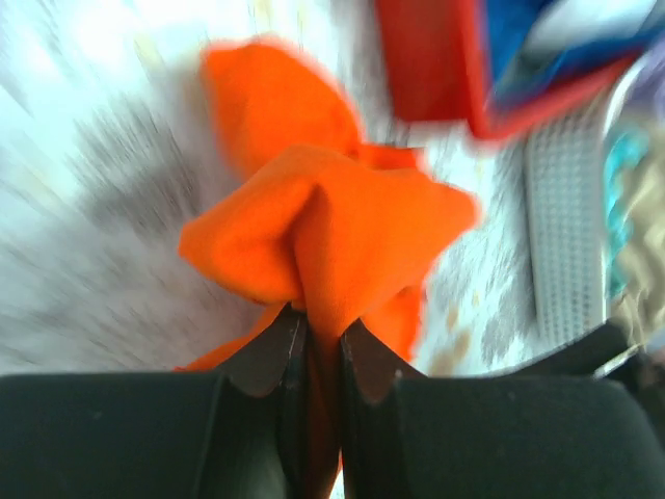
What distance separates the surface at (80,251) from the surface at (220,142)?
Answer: roughly 8.5 centimeters
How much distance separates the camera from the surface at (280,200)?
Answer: Its depth is about 12.3 centimeters.
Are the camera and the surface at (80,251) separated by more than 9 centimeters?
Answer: yes
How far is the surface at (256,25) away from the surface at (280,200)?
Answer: About 14.4 centimeters.
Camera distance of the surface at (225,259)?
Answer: It's 12.3 centimeters away.
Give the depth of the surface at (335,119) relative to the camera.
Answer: Roughly 19.8 centimeters.
